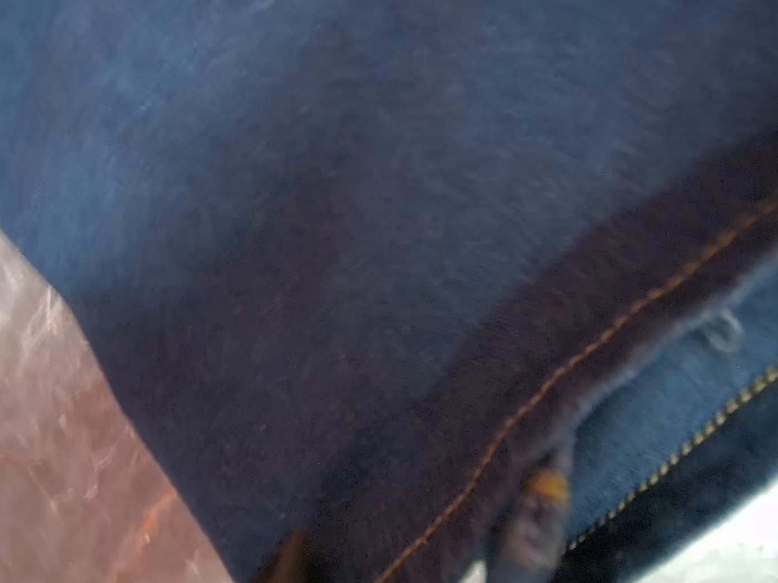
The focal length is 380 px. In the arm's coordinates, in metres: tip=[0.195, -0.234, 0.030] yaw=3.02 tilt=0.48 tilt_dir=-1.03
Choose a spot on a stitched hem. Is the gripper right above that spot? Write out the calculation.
Stitched hem: at (544, 401)
Where the gripper would land: (403, 553)
Offset right in the picture ≈ 0.032 m
Offset up in the picture ≈ 0.038 m
Picture right, in the arm's axes = (cos(yaw), sin(yaw)) = (cos(3.02), sin(3.02)) = (-0.993, 0.121)
Picture up, in the arm's axes = (-sin(yaw), cos(yaw)) = (-0.121, -0.993)
Move = offset right × picture right + offset up × picture up = 0.032 × (-0.993, 0.121) + 0.038 × (-0.121, -0.993) = (-0.036, -0.034) m
Target = tip + move = (0.195, -0.234) + (-0.036, -0.034) = (0.159, -0.268) m
Distance to move = √((-0.036)² + (-0.034)²) = 0.050 m
Lined up (within 0.02 m)? 0.050 ≥ 0.02, so no
